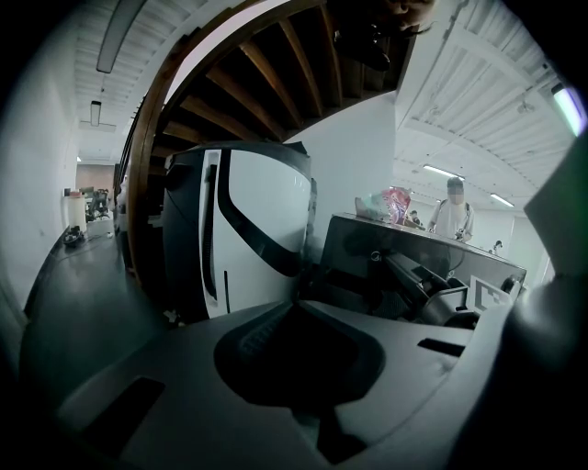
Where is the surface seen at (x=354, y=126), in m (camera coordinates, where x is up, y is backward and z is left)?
(1.341, -1.397, -0.762)

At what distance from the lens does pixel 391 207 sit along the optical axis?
46.6 cm

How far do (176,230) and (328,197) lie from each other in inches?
61.12

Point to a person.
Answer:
(452, 215)

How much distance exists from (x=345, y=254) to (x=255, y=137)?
72.84 inches

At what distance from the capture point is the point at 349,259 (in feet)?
0.726

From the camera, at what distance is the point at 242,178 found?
432mm

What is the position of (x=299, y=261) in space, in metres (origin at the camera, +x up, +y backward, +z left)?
(-0.123, -0.613, -0.032)

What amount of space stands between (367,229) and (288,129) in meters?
1.986

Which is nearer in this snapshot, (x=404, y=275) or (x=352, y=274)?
(x=404, y=275)

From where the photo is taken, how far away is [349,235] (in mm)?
222

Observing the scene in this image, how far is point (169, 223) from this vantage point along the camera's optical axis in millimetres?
517

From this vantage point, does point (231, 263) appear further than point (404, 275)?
Yes

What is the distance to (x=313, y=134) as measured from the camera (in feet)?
5.100

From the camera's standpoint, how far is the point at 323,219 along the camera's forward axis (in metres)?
1.723

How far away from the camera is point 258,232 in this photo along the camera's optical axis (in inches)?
18.62

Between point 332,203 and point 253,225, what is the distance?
54.69 inches
